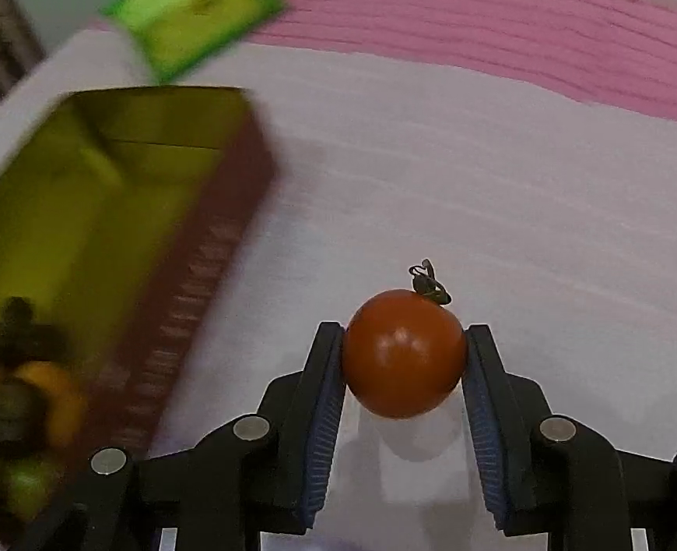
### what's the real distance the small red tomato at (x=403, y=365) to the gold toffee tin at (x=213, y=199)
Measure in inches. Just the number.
5.0

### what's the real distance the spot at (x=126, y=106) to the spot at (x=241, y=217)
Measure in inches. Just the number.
4.9

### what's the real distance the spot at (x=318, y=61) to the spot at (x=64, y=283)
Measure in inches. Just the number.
8.6

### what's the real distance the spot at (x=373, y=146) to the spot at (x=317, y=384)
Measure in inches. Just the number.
7.1

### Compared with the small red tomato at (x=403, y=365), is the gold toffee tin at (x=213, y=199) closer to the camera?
No

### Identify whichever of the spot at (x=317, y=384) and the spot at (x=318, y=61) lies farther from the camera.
spot at (x=318, y=61)

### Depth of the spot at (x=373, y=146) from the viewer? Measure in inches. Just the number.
9.8

